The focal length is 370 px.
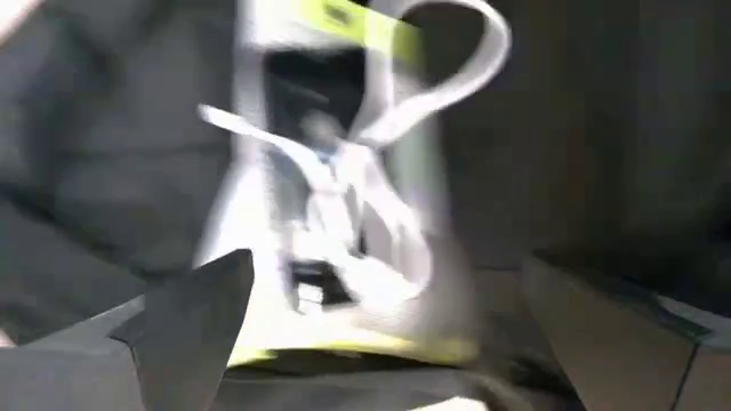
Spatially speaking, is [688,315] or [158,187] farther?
[158,187]

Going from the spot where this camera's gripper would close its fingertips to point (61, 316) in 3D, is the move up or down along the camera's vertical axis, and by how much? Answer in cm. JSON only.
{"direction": "down", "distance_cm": 4.2}

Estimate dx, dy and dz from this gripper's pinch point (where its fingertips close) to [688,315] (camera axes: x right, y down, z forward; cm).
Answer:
(4.9, 0.2, -4.1)

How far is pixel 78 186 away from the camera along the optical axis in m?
0.212

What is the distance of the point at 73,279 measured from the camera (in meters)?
0.207

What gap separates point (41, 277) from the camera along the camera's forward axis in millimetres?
202

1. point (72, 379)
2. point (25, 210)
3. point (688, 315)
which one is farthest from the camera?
point (25, 210)

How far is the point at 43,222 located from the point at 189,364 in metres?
0.196

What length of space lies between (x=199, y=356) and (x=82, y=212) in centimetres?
18.7

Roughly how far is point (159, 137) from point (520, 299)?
23.9cm

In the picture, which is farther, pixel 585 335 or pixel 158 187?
pixel 158 187

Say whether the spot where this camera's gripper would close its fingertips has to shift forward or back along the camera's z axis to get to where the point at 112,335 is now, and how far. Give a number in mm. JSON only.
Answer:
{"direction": "back", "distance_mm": 50}

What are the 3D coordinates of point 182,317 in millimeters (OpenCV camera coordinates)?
(-35, 21, 71)

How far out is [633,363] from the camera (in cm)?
7.1

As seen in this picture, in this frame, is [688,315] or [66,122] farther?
[66,122]

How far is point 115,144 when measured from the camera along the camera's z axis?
0.216 m

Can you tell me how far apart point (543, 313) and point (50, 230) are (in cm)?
24.8

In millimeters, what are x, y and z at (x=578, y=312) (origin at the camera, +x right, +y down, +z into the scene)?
(49, 24, 85)

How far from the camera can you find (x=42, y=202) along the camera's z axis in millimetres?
206

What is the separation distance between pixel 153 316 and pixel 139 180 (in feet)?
0.602

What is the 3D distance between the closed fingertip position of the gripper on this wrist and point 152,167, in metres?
0.180

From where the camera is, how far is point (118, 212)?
217 mm

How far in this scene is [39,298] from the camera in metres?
0.200

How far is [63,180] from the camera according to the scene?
20.9 centimetres

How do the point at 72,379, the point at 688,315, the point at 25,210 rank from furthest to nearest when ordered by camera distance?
the point at 25,210
the point at 688,315
the point at 72,379

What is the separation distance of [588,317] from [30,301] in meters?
0.259

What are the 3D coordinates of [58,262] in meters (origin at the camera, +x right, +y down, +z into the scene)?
(-0.171, 0.031, 0.205)
